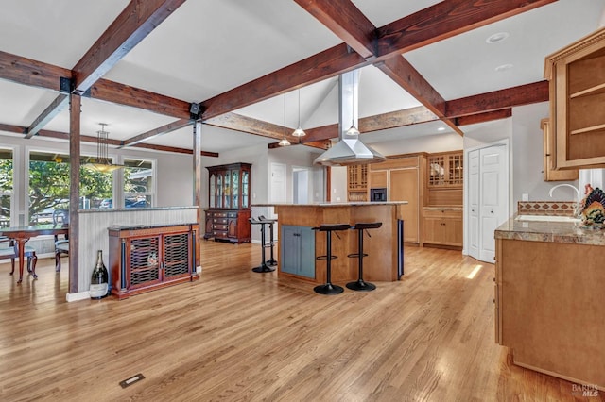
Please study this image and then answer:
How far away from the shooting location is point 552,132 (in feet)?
6.93

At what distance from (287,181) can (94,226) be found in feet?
15.7

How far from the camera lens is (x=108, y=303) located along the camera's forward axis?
125 inches

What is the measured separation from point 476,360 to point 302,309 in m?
1.53

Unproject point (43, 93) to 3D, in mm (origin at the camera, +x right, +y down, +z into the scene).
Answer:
(-3432, -1419, 3883)

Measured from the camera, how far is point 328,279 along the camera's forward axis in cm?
357

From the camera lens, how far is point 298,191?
378 inches

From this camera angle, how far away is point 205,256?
5688 mm

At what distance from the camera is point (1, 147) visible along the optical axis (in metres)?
5.56

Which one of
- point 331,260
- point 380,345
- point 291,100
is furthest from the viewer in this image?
point 291,100

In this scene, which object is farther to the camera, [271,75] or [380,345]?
[271,75]

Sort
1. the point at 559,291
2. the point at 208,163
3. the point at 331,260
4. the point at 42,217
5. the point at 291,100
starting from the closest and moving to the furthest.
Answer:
the point at 559,291
the point at 331,260
the point at 291,100
the point at 42,217
the point at 208,163

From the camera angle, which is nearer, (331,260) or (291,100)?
(331,260)

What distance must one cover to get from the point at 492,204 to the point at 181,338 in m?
4.99

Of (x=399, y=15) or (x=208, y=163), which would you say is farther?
(x=208, y=163)

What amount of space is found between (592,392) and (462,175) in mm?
5155

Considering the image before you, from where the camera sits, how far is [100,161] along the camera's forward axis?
19.3 feet

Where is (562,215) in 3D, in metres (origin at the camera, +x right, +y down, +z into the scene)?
(3.18, 0.18, 3.58)

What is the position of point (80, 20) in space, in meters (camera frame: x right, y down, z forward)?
(-1.85, -1.51, 2.45)

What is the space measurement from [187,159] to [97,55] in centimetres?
590

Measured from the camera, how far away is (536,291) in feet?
6.06

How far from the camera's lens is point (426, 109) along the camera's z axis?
4.69 metres

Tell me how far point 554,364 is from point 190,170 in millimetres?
8467
